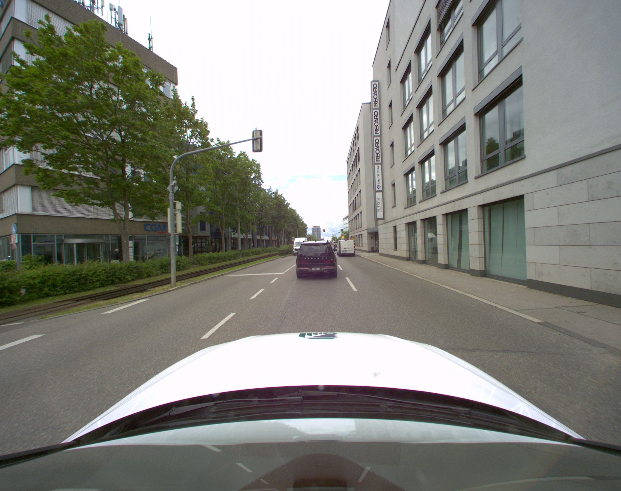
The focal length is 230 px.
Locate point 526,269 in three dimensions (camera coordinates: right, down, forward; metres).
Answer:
(6.34, 0.75, 6.96)

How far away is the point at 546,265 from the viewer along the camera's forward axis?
633 cm

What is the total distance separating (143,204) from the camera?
49.2ft

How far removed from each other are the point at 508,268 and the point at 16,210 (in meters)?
29.4

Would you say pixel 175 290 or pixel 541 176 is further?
pixel 175 290

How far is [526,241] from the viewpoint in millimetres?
6929

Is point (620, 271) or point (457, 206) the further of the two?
point (457, 206)

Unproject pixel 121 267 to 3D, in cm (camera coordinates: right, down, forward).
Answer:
(-1017, 119, 1225)

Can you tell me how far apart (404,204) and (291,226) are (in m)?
56.4

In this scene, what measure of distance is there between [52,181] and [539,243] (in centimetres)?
2038

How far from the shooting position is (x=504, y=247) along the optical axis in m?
8.29

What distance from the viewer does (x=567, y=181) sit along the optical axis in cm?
571

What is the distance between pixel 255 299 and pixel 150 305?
309cm

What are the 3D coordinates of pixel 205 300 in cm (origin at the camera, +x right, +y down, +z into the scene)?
(-330, 167, 702)

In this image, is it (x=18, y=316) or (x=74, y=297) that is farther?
(x=74, y=297)

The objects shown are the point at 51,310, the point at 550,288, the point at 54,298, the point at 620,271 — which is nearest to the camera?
the point at 620,271

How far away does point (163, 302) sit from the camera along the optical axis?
7.02m

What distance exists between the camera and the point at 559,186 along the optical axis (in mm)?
5896

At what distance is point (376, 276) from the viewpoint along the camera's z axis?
10428mm

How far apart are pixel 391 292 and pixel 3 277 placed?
40.8 ft

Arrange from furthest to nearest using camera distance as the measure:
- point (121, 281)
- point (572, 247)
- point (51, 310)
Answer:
point (121, 281) → point (51, 310) → point (572, 247)

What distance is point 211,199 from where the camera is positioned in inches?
926

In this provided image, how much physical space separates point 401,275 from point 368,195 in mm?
23612
